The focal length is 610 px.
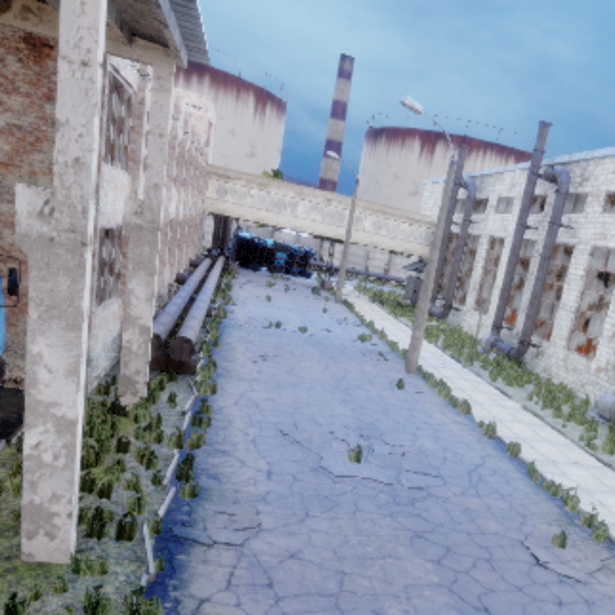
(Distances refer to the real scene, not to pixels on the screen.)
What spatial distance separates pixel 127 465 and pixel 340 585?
17.7ft

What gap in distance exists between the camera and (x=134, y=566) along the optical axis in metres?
8.78

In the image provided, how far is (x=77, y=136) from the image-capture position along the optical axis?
806 centimetres

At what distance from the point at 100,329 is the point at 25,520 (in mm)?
8941

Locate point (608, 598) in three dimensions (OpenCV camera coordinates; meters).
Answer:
(5.13, 4.98, 9.11)

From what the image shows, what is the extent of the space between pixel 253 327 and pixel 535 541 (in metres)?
20.8

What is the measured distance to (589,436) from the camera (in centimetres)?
1916

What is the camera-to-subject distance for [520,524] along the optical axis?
1176 centimetres

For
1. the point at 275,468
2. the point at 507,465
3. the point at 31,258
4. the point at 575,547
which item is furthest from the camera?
the point at 507,465

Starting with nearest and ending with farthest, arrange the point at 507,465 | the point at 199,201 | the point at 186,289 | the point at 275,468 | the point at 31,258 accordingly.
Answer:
the point at 31,258
the point at 275,468
the point at 507,465
the point at 186,289
the point at 199,201

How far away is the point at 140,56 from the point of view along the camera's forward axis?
14.7m

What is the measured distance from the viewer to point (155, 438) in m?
13.7

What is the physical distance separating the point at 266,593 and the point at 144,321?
8.41m

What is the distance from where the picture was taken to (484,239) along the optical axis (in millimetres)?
42730

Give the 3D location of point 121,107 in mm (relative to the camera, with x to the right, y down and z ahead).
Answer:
(-4555, -4873, 18215)

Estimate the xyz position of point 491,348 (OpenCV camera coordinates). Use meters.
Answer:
(11.00, 2.48, 35.29)

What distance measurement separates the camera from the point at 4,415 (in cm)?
1414

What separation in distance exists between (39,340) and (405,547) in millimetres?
6480

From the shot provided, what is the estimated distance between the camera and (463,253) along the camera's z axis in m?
44.4

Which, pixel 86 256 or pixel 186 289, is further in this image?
pixel 186 289

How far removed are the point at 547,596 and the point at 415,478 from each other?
4820 mm

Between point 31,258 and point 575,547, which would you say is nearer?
point 31,258

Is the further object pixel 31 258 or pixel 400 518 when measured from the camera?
pixel 400 518
